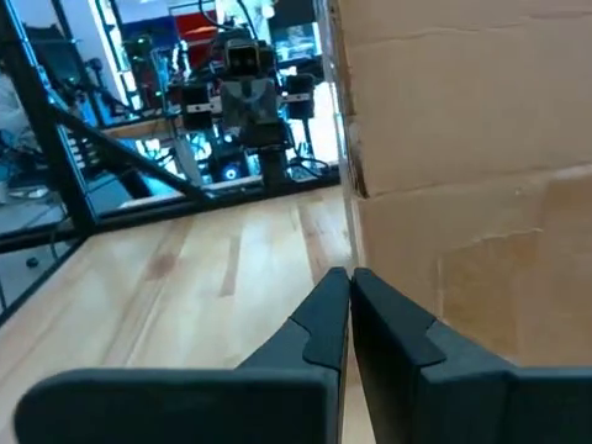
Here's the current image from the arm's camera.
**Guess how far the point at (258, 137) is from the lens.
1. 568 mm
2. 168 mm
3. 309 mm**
1

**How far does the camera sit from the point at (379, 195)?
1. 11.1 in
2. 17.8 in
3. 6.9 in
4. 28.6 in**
3

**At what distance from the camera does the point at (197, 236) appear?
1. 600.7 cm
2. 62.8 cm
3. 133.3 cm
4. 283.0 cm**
2

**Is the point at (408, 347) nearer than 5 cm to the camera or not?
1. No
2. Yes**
1

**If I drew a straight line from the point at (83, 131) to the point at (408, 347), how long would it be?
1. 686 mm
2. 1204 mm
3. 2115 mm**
1

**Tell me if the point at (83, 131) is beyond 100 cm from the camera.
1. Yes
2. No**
2

